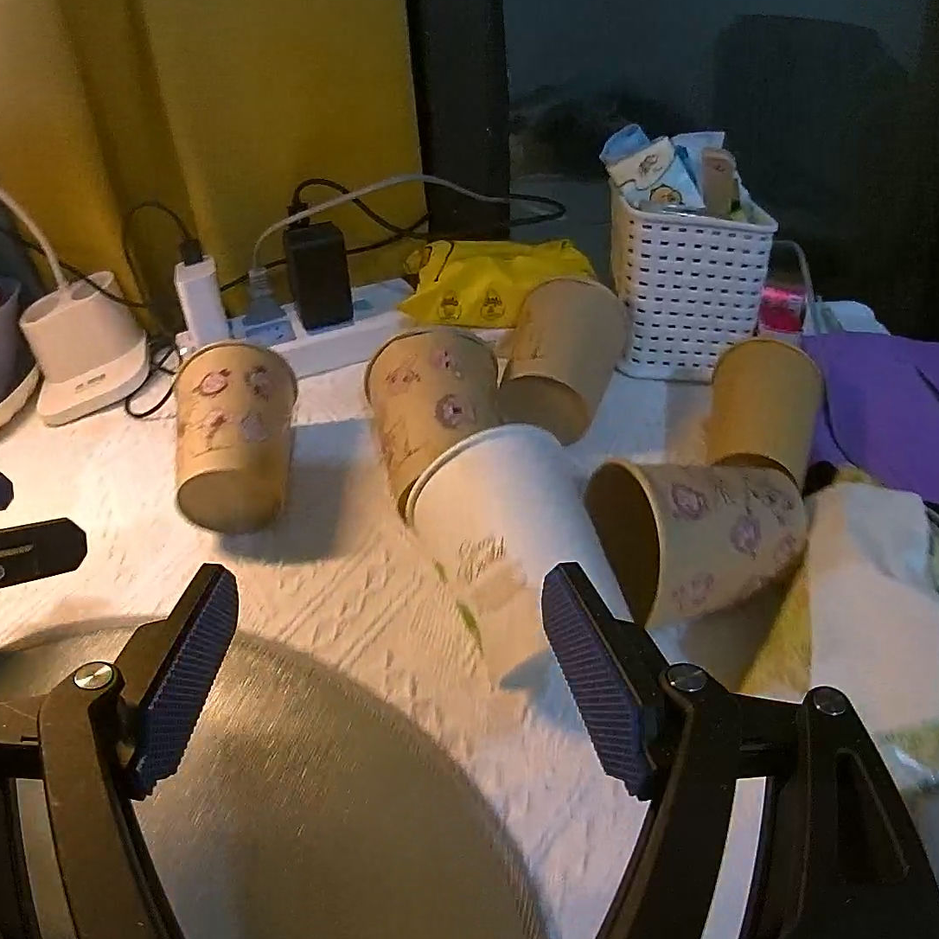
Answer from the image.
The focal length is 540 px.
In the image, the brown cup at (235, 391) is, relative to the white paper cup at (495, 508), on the left.
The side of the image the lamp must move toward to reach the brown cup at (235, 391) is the right.
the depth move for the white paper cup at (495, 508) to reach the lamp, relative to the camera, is farther
